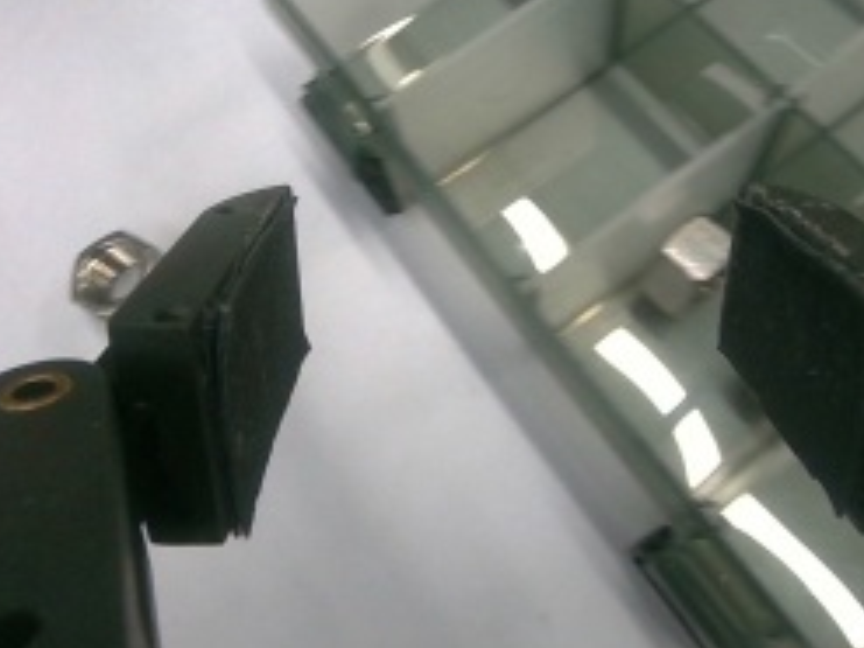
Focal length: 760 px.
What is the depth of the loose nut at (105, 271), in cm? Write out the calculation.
Actual size ≈ 2.0 cm
Endpoints: (78, 302), (136, 237)
Size in pixels = √((136 - 78)² + (302 - 237)²) = 87 px
Distance = focal length × actual size / size in pixels = 760 × 2.0 / 87 = 17.5 cm
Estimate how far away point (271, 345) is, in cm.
9.3
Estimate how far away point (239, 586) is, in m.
0.161
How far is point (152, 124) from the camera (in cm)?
20.9
